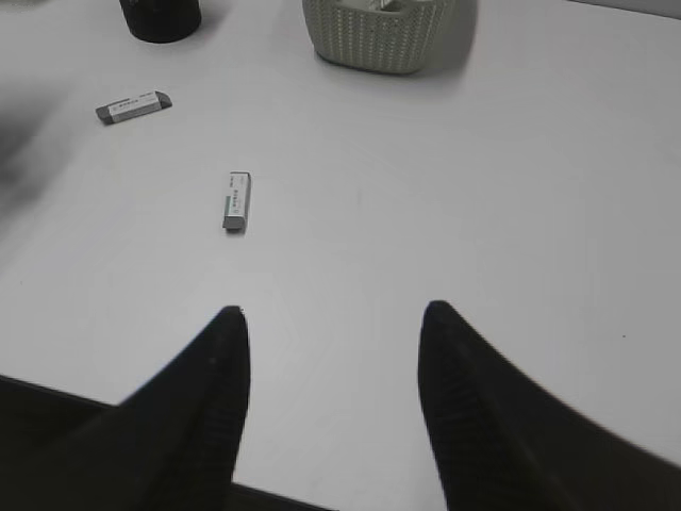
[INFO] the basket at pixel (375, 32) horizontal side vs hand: right
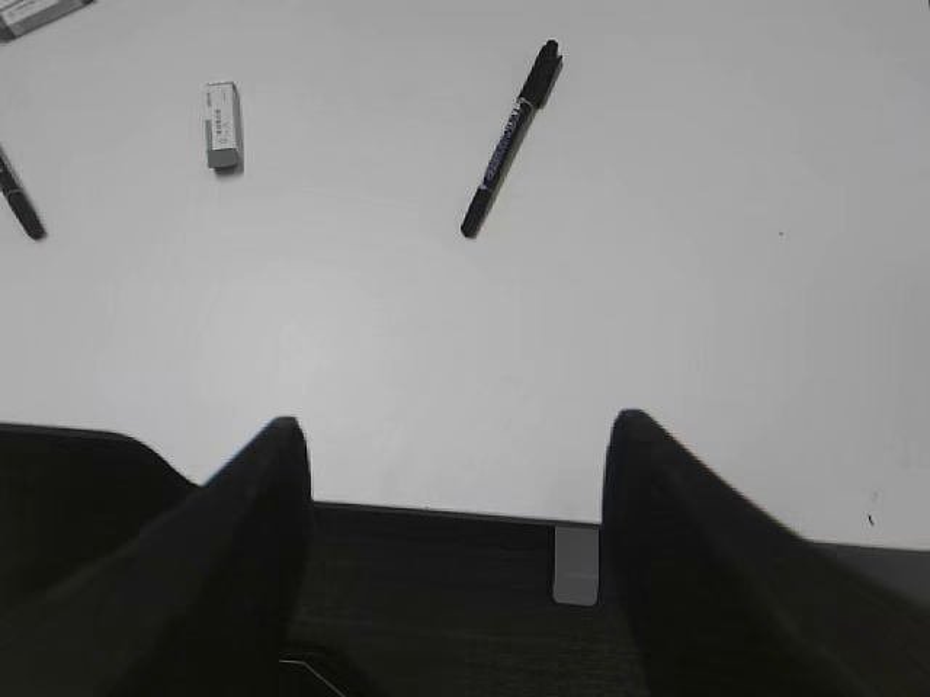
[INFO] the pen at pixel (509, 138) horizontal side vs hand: right
